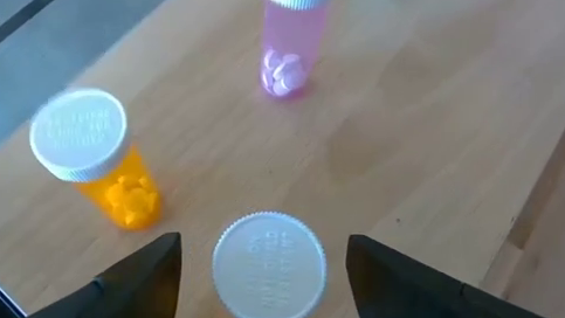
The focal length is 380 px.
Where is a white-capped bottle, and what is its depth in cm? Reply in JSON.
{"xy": [268, 269], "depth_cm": 8.5}
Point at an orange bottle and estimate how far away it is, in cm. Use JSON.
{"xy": [102, 166], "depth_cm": 10.1}
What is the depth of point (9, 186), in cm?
16.3
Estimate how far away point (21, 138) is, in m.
0.172
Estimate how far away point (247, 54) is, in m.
0.187
